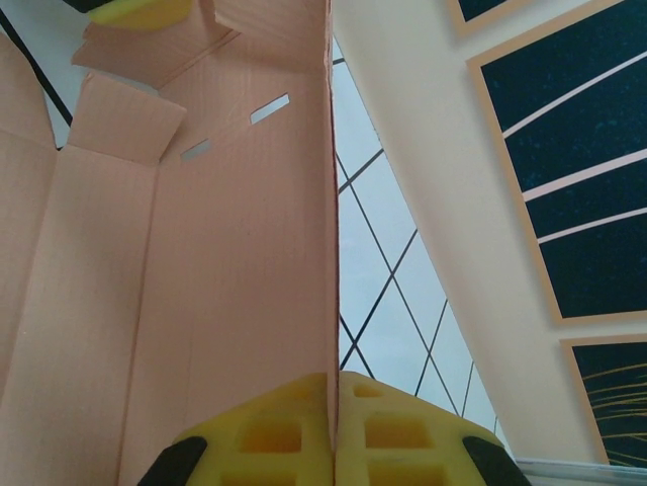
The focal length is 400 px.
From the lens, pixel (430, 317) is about 43.8 centimeters away.
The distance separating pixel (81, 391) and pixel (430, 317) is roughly 36.2 centimeters.
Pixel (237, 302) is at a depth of 13.7 centimeters.
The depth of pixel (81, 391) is 13.8 centimeters.
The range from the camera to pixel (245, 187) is 14.7 centimeters.
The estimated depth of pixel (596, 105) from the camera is 36.4 centimeters.
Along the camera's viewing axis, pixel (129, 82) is 18.2 centimeters out.
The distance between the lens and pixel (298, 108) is 14.3 centimeters.
